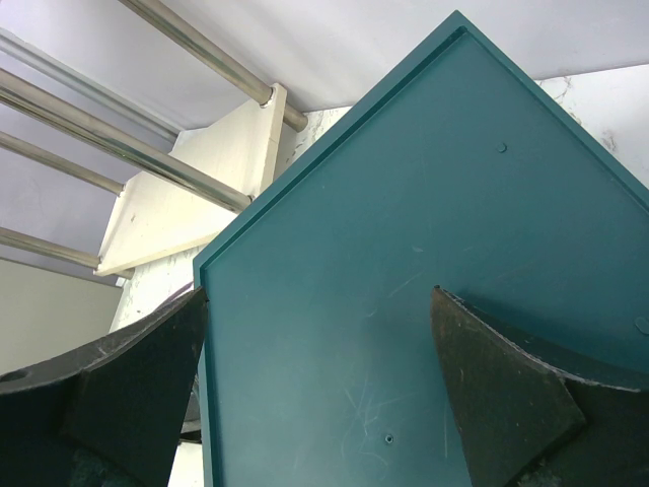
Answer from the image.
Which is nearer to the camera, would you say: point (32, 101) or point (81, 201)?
point (32, 101)
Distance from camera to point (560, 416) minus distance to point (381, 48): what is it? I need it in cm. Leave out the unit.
-30.8
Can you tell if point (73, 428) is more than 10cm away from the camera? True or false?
False.
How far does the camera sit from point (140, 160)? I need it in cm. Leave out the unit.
36.7
